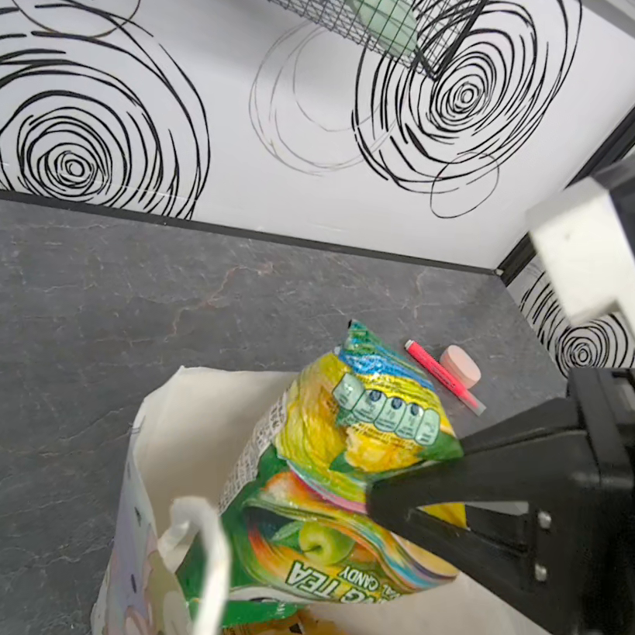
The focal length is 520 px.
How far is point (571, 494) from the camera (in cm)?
15.7
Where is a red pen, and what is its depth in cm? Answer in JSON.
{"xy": [457, 389], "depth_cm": 69.8}
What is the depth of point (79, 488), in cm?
41.1
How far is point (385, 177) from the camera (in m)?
0.76
